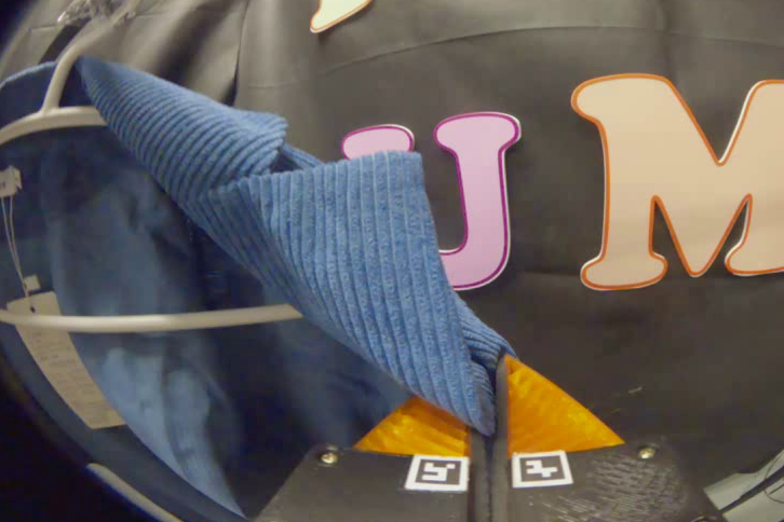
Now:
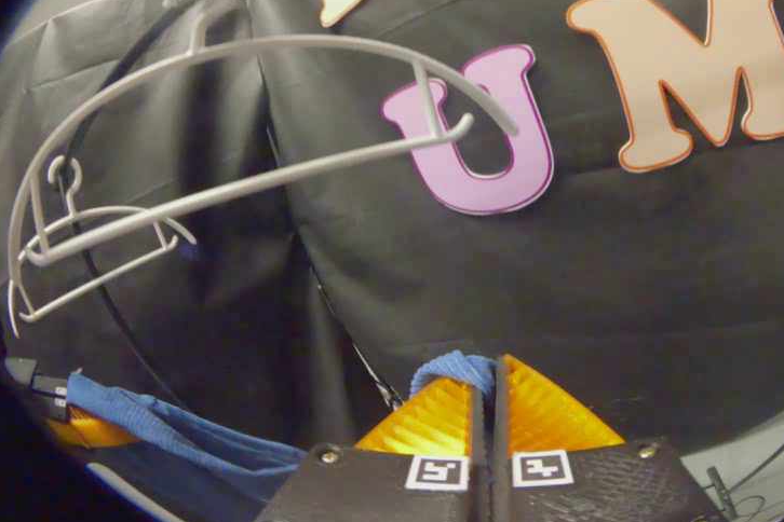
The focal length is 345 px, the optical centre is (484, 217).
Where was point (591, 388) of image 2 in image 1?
hidden
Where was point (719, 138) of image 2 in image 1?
[697, 269]
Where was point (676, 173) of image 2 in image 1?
[640, 293]
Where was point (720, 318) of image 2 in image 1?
[640, 432]
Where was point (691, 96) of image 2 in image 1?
[682, 220]
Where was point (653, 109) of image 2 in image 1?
[635, 226]
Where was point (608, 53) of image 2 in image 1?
[606, 150]
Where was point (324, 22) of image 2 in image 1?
[313, 26]
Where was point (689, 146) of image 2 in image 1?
[662, 272]
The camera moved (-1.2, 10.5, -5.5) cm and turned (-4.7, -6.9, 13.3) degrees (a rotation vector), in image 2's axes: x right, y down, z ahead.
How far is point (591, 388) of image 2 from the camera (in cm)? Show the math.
Same point in image 1: hidden, so can't triangulate
Estimated depth ≈ 62.5 cm
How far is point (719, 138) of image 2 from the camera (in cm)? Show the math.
Same point in image 1: (697, 269)
Lens distortion: too large to triangulate
Estimated depth ≈ 41.7 cm
